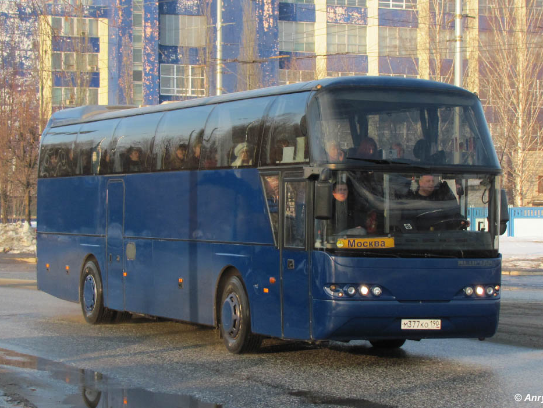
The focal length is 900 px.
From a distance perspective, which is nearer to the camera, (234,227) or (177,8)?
(234,227)

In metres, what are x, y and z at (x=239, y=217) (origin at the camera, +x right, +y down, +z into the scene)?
(-0.40, 0.16, 11.18)

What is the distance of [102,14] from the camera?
6635 centimetres

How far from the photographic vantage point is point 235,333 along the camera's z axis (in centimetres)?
1106

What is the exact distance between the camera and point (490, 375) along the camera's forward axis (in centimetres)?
928

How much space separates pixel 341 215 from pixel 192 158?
11.4ft

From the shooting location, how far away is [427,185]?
382 inches

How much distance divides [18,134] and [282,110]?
28.9m

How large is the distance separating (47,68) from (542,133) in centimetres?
3049

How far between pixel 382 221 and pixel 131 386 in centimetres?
309

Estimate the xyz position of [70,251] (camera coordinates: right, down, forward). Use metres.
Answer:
(-3.55, 0.84, 15.86)

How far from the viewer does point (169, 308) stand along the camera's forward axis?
12.8m

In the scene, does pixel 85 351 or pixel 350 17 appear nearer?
pixel 85 351

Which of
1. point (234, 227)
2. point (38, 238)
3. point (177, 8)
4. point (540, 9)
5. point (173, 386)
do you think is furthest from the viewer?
point (177, 8)

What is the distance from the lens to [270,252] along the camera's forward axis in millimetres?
10477

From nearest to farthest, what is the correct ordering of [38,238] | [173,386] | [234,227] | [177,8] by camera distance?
[173,386]
[234,227]
[38,238]
[177,8]

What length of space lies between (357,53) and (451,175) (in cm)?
5346

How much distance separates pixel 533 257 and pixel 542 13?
3257 cm

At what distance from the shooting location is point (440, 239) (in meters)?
9.66

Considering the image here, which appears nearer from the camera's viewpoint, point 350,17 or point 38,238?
point 38,238

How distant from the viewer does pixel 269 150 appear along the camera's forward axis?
1071 cm

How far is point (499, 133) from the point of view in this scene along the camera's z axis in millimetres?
53774

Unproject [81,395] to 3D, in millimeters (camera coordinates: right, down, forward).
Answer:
(-1801, 1815, 8514)
